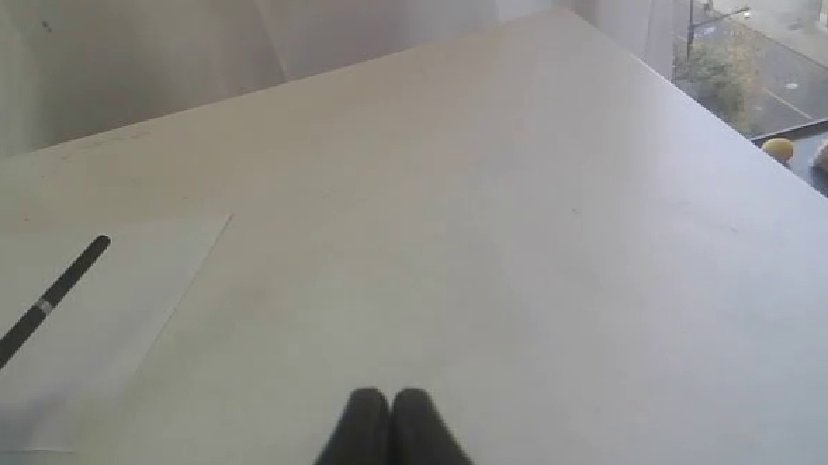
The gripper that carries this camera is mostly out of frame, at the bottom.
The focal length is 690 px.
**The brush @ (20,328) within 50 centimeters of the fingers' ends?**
Yes.

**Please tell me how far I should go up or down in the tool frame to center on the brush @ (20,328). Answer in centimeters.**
9.3 down

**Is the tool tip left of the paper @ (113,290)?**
No.

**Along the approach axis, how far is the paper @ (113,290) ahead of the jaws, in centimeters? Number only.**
33.0

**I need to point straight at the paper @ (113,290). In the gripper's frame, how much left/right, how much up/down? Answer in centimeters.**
17.4 left and 10.9 down

